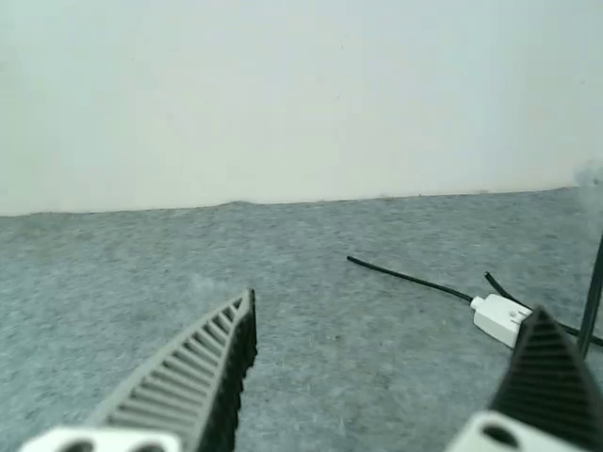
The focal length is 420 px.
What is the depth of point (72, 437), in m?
0.071
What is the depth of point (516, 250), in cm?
43.9
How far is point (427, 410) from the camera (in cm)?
29.8
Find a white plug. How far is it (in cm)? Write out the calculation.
Location: (499, 315)
Opposite edges: (488, 333), (505, 299)
Apparent size = sqrt((505 - 488)^2 + (333 - 299)^2) = 38 px
Physical size ≈ 3.2 cm
Distance from the camera = focal length * physical size / apparent size = 420 * 3.2 / 38 = 35.4 cm
